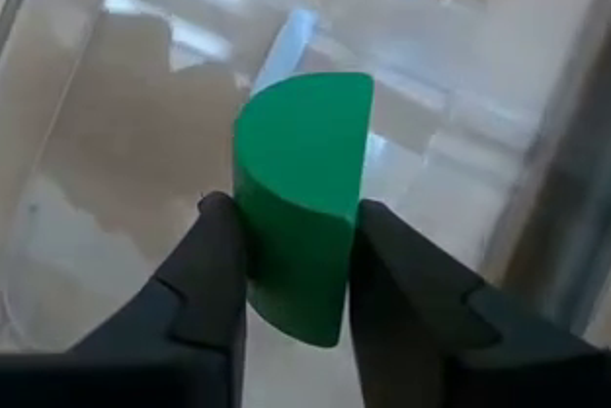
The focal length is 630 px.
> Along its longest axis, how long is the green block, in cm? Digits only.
4.4
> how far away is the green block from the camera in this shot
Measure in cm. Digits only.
10.7
